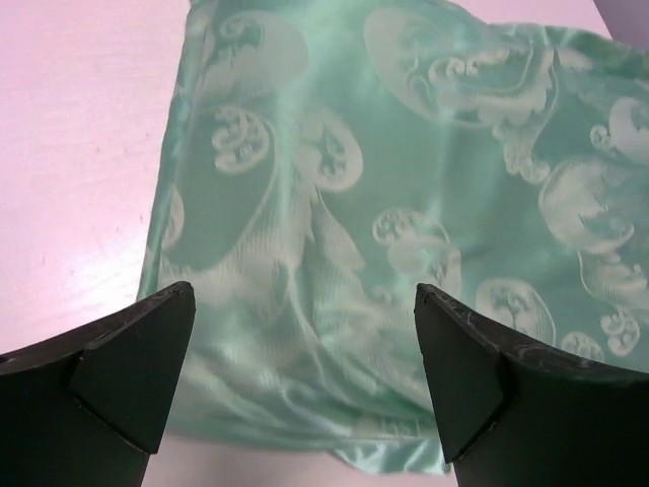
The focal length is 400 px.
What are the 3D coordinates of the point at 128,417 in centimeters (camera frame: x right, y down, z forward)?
(-4.9, 4.4, 9.9)

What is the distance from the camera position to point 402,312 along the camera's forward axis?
10.26 inches

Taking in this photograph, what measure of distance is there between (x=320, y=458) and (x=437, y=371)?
8.40 inches

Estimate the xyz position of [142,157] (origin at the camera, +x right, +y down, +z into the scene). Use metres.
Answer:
(-0.136, -0.064, 0.301)

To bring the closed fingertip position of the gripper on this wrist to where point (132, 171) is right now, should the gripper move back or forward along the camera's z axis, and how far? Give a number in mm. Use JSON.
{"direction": "forward", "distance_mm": 147}

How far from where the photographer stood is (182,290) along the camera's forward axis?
0.138 metres

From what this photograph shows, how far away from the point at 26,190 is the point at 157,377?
22.9 centimetres

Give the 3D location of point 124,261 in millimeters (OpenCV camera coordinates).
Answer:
(-139, 13, 278)

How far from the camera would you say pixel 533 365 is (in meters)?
0.072

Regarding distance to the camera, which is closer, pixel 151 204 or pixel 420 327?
pixel 420 327

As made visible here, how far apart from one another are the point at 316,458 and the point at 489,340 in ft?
0.816

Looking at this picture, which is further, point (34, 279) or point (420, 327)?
point (34, 279)

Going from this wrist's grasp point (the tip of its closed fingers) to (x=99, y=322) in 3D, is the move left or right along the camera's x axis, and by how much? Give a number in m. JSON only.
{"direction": "left", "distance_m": 0.052}

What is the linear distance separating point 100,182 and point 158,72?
4.17 inches

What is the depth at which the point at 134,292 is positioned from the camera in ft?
0.900

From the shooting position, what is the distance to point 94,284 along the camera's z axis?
268 mm

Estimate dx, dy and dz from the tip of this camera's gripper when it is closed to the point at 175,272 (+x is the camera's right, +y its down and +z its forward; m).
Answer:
(-0.081, 0.001, 0.087)

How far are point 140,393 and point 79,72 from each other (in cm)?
29.3

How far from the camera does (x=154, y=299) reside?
12.1 cm

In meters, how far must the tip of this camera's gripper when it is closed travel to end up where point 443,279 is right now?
0.161

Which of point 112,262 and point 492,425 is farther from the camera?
point 112,262

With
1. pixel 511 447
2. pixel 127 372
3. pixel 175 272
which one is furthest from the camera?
pixel 175 272

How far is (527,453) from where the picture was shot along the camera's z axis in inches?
2.77

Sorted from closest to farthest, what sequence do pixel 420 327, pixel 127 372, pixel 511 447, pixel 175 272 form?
pixel 511 447 < pixel 127 372 < pixel 420 327 < pixel 175 272

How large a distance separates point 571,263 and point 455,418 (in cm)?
28.8

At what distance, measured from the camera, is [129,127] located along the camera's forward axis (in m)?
0.304

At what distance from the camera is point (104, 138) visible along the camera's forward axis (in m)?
0.296
